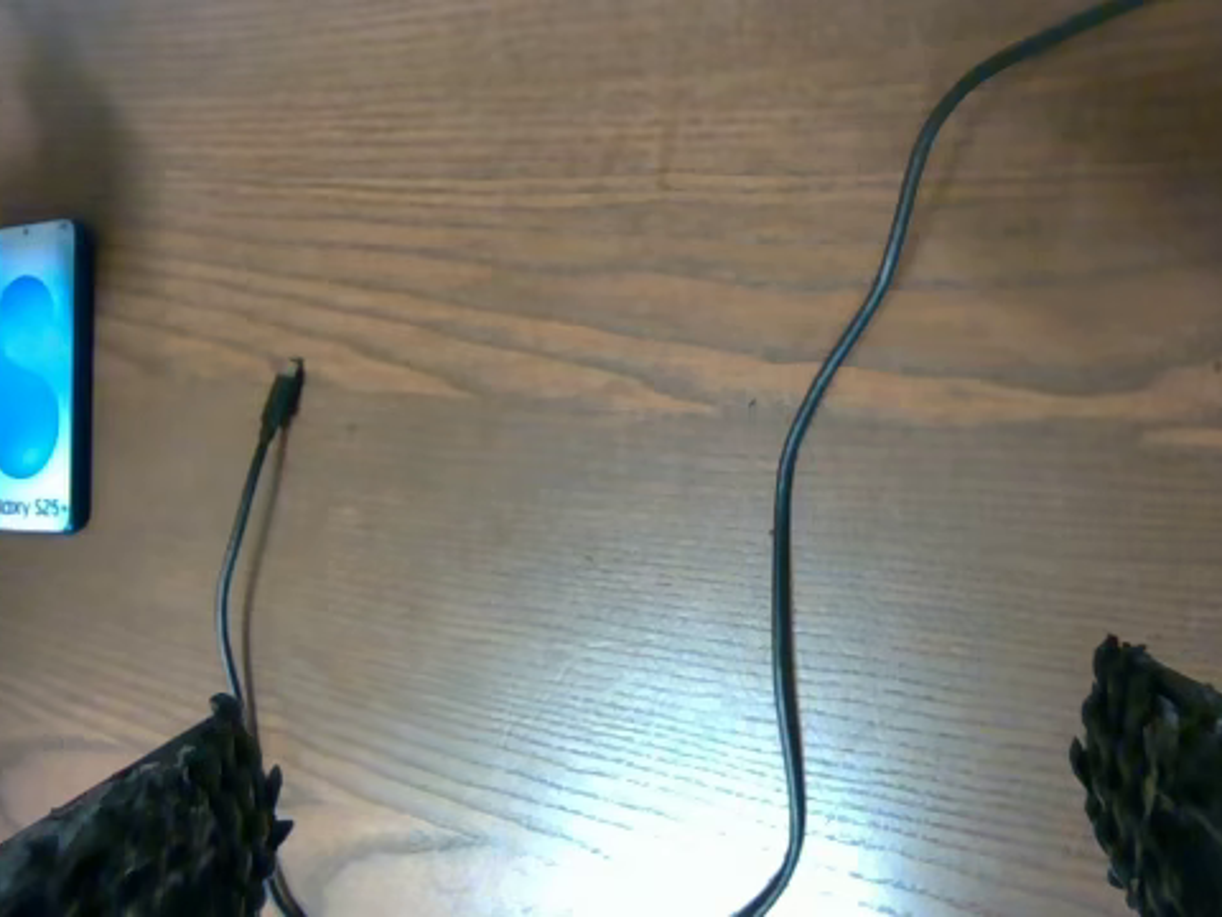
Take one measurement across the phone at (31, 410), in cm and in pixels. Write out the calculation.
Physical size ~ 15.2 cm
Opposite edges: (31, 225), (31, 531)
Size in pixels = 531 - 225 = 306 px
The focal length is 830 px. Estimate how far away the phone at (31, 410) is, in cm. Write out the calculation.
Distance = focal length * physical size / size in pixels = 830 * 15.2 / 306 = 41.2 cm
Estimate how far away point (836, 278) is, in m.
0.291
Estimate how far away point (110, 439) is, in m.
0.401
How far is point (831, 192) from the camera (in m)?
0.292
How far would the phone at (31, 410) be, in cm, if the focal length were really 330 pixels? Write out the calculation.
Distance = focal length * physical size / size in pixels = 330 * 15.2 / 306 = 16.4 cm
